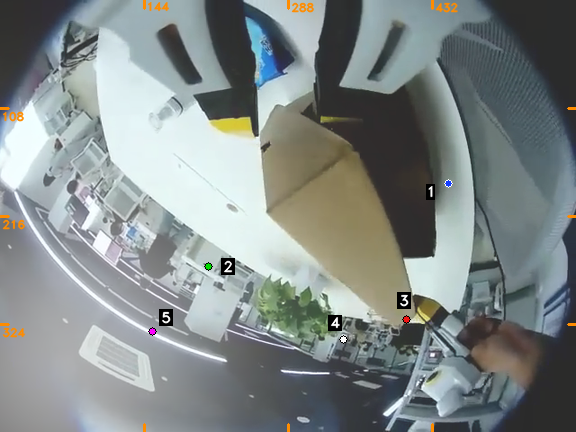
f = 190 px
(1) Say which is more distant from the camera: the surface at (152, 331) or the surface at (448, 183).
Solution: The surface at (152, 331).
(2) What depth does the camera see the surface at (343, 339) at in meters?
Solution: ~5.74 m.
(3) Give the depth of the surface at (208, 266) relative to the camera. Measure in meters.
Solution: ~3.00 m.
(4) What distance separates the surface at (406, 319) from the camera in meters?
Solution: ~0.21 m.
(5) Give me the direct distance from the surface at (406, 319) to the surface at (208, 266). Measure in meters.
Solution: ~3.26 m.
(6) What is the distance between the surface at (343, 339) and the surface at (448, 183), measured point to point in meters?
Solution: ~7.35 m.
